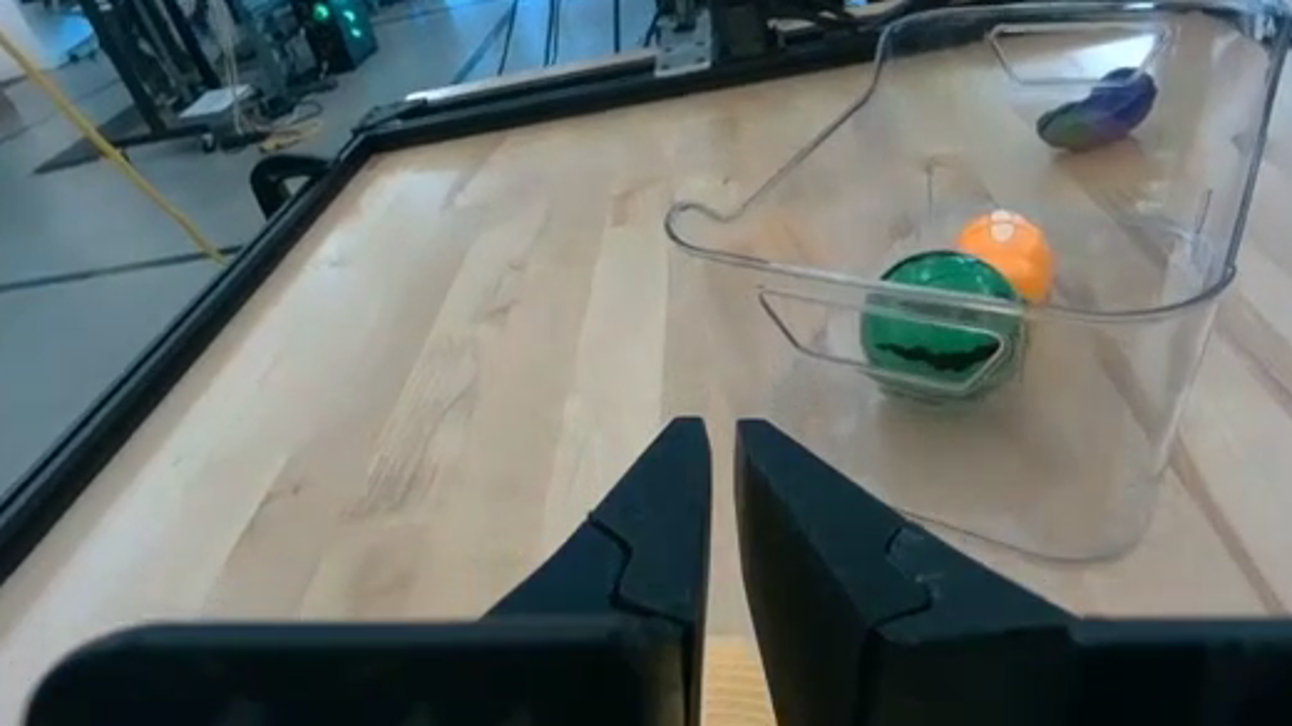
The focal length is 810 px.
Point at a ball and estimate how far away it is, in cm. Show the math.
Location: (1002, 239)
Opposite edges: (971, 219), (1052, 277)
Apparent size = √((1052 - 971)² + (277 - 219)²) = 100 px
Real size ≈ 4.6 cm
Distance from the camera = focal length × real size / apparent size = 810 × 4.6 / 100 = 37.3 cm
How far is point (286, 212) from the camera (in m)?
0.638
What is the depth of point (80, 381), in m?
2.196
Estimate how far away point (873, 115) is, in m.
0.595
